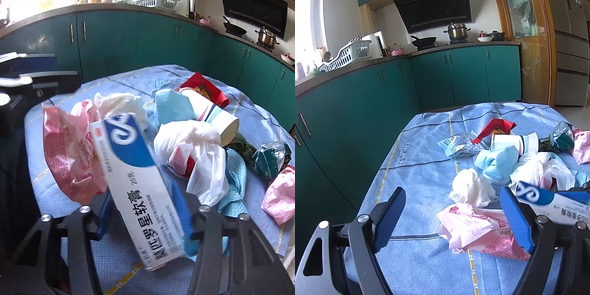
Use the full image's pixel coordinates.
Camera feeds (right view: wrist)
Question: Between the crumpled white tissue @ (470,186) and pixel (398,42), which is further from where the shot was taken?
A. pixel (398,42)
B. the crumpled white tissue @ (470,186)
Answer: A.

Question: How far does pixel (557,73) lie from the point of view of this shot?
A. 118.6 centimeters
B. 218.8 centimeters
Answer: A.

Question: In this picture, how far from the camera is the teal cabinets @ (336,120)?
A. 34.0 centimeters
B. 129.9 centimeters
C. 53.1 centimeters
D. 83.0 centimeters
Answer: C.

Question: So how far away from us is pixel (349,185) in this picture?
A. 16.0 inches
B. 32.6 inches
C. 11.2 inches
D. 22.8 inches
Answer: D.

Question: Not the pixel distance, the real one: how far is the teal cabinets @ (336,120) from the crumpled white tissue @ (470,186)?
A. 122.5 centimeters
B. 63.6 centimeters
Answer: B.

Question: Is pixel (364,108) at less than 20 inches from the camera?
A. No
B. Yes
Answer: A.

